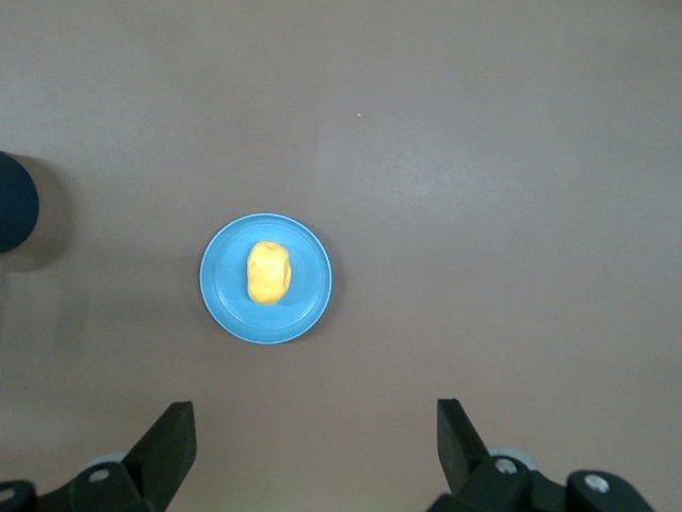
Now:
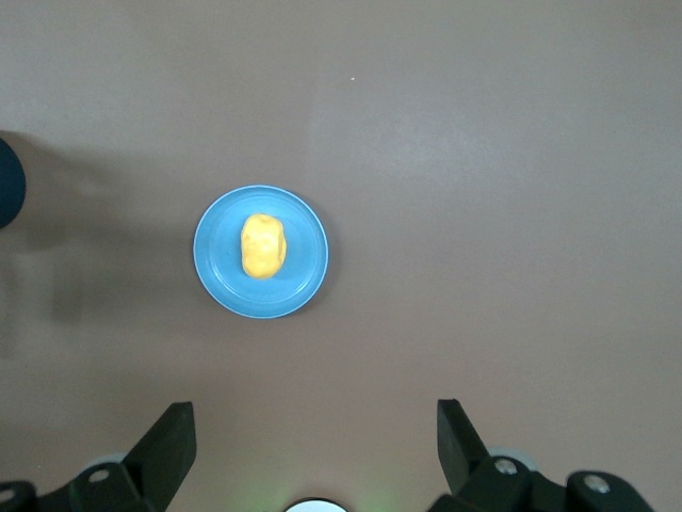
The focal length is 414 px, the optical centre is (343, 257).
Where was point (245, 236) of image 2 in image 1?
[252, 262]
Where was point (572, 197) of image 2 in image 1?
[568, 231]
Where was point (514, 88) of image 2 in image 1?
[511, 126]
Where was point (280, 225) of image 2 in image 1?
[286, 252]
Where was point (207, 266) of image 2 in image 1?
[212, 291]
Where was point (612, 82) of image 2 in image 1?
[603, 124]
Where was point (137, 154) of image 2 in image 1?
[149, 181]
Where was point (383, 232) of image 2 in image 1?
[385, 261]
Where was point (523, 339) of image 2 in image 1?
[522, 369]
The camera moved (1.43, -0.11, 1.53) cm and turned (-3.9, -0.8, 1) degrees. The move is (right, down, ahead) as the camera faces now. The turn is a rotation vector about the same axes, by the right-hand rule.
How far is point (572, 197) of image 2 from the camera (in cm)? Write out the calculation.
In image 1: (568, 231)
Lens distortion: small
Corrected for the turn = (568, 231) rotated by (3.9, 0.8, -1) degrees = (576, 198)
Shift in x = 576 - 572 = 4 px, too small to triangulate
Depth by eye ~ 61.1 cm
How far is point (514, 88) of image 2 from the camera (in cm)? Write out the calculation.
In image 1: (511, 126)
Lens distortion: small
Corrected for the turn = (511, 126) rotated by (3.9, 0.8, -1) degrees = (519, 90)
Shift in x = 519 - 514 = 5 px, too small to triangulate
Depth by eye ~ 58.5 cm
